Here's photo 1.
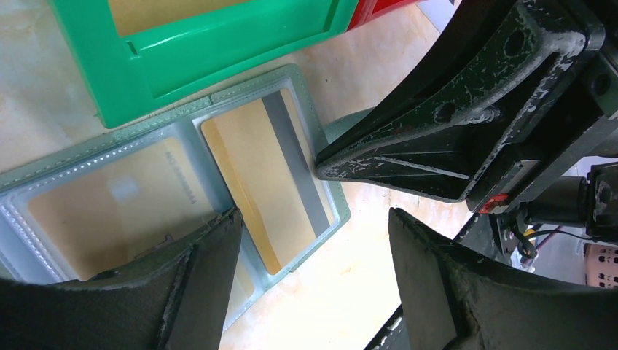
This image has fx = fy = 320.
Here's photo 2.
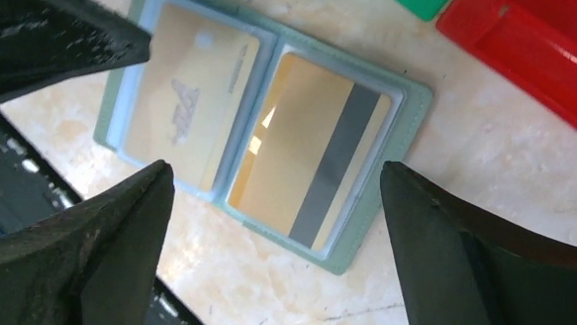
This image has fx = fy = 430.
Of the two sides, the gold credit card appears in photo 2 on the left.
